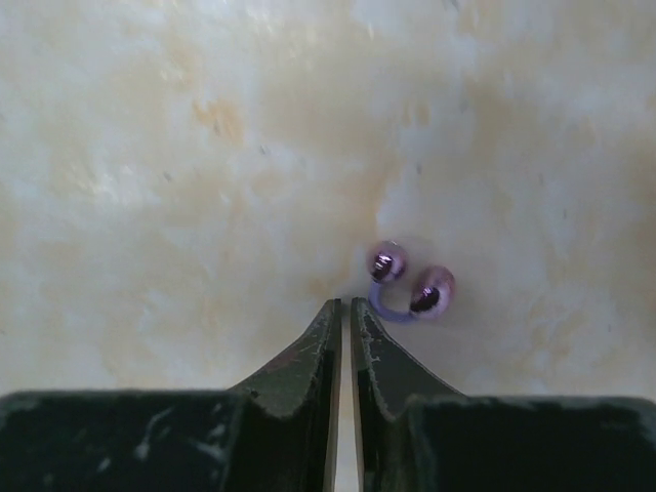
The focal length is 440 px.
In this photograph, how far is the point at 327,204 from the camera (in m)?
0.140

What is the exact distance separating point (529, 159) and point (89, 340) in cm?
15.9

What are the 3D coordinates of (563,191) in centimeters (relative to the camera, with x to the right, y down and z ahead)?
(7.5, -1.8, 13.7)

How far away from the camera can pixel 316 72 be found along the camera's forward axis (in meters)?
0.127

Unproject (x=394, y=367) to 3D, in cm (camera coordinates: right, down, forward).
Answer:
(1.3, 2.4, 8.7)

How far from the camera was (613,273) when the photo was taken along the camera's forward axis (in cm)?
14.5

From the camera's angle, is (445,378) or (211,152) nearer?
(211,152)

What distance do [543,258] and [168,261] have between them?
0.408ft

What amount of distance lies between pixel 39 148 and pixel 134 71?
3.8 cm

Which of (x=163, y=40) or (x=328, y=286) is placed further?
(x=328, y=286)

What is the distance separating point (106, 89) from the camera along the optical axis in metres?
0.130

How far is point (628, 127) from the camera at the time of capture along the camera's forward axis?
0.129 meters

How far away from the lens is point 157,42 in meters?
0.126

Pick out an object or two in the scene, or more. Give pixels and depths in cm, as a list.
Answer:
- purple earbud [431, 291]: 14.3 cm

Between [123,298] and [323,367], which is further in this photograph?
[123,298]

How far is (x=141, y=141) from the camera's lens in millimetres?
135

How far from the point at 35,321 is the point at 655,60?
21.4cm

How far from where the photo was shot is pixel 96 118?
0.436 ft
